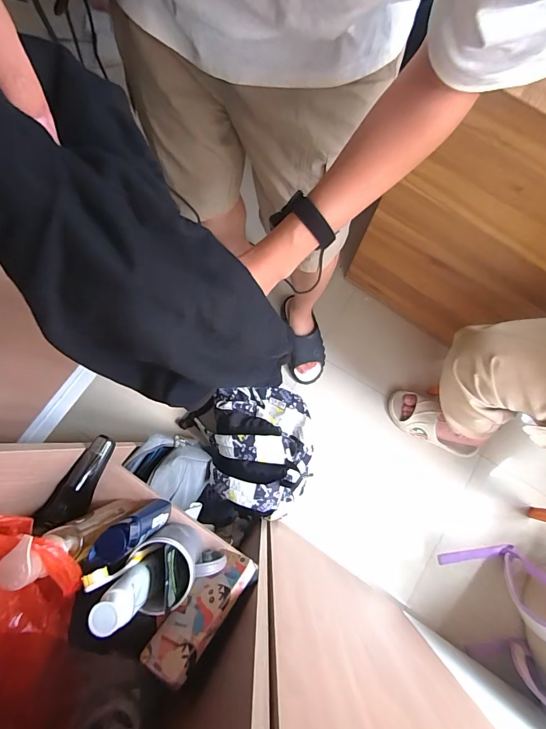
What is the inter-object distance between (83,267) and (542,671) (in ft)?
4.536

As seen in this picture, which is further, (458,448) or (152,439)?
(458,448)

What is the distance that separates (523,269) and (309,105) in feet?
1.886

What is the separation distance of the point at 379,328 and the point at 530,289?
0.467 meters

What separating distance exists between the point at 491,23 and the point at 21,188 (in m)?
0.306

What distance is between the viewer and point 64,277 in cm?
19.1

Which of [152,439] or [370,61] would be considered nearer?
[370,61]

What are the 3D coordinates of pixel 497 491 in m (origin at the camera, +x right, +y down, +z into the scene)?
(0.720, 0.406, 1.190)

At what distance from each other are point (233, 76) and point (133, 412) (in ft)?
2.900

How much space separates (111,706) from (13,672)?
12.5 centimetres

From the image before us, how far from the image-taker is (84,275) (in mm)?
190

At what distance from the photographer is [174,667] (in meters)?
0.424

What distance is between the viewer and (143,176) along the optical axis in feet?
0.664

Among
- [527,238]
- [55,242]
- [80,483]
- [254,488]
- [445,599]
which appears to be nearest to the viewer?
[55,242]

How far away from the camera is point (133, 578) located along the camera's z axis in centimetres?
41.6

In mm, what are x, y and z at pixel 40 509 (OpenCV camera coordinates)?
(-338, 211, 539)

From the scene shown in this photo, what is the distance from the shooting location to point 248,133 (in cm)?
54.4

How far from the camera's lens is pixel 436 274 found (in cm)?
95.2

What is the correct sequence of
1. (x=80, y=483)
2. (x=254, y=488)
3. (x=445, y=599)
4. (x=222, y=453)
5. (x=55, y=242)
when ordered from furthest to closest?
1. (x=445, y=599)
2. (x=222, y=453)
3. (x=254, y=488)
4. (x=80, y=483)
5. (x=55, y=242)

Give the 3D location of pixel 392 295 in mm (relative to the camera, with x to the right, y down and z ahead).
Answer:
(371, -214, 1156)

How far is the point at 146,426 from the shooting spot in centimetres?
110.1

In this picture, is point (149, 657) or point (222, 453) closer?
point (149, 657)

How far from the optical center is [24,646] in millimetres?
449
